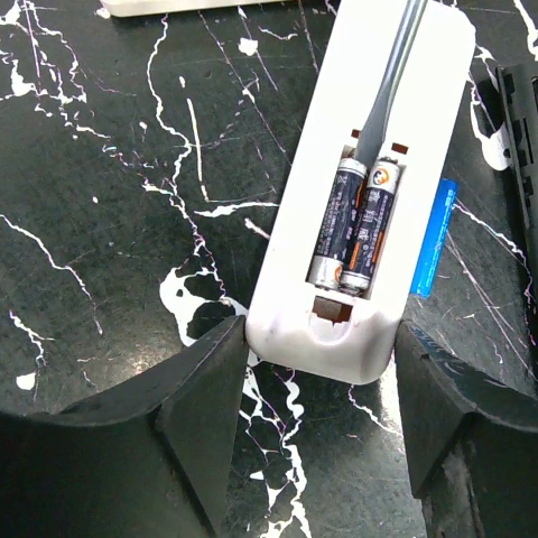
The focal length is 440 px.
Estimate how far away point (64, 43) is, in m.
0.144
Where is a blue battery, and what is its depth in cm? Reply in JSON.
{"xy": [433, 243], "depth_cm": 15.4}
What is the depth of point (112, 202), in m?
0.146
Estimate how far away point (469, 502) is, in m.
0.072
